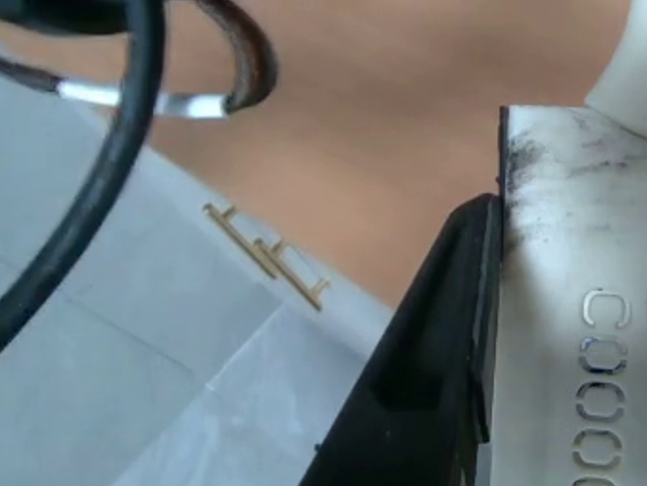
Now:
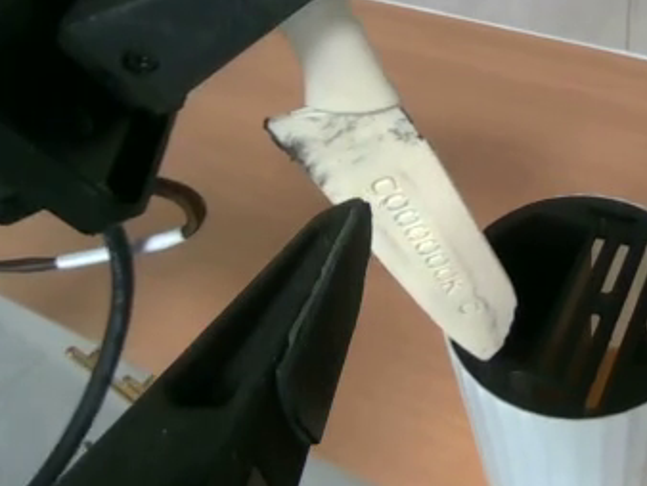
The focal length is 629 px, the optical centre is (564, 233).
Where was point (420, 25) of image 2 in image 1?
out of view
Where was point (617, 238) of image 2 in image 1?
out of view
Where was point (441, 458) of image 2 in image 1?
hidden
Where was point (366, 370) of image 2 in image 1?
hidden
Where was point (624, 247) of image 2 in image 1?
out of view
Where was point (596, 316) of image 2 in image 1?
out of view
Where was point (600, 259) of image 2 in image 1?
out of view
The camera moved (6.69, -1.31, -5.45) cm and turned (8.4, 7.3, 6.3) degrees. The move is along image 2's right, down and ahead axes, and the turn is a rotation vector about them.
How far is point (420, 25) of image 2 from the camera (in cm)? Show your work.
Match in image 1: out of view, so can't triangulate
Estimated depth ~ 92.3 cm
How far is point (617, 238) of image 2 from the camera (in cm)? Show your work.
Match in image 1: out of view, so can't triangulate
Estimated depth ~ 37.0 cm
